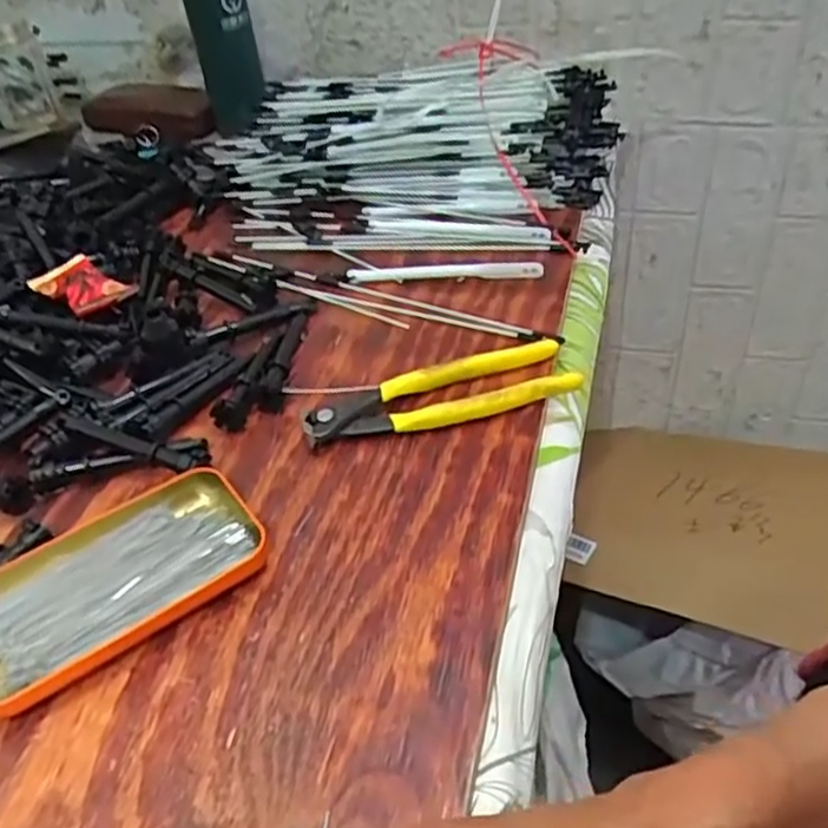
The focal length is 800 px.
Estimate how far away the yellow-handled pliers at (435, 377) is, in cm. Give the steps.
Edges: (307, 441), (579, 374)
True span parallel to the image plane ≈ 16.6 cm
Span in pixels = √((579 − 307)² + (441 − 374)²) = 280 px
Depth = focal length × true span ÷ span in pixels = 800 × 16.6 ÷ 280 = 47.4 cm
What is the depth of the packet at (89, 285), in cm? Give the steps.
Edges: (27, 281), (137, 290)
True span parallel to the image plane ≈ 7.8 cm
Span in pixels = √((137 − 27)² + (290 − 281)²) = 110 px
Depth = focal length × true span ÷ span in pixels = 800 × 7.8 ÷ 110 = 56.7 cm
